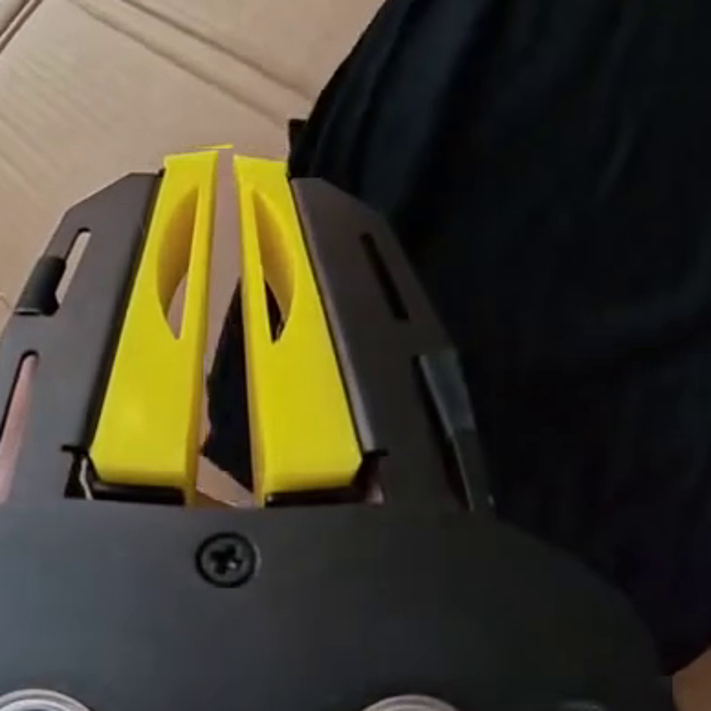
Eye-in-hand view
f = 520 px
* **distance from camera to the spot at <510, 138>:** 23.6 cm.
* **d(the spot at <332, 136>, the spot at <535, 380>):** 15.4 cm.
* **the spot at <332, 136> z distance from camera:** 24.6 cm.
* **the spot at <535, 380> z-depth:** 24.0 cm.
* **distance the spot at <52, 92> to the spot at <510, 138>:** 29.1 cm.
* **the spot at <587, 143> distance to camera:** 23.2 cm.
* **farther from viewpoint the spot at <52, 92> vs the spot at <442, 561>:** The spot at <52, 92>.
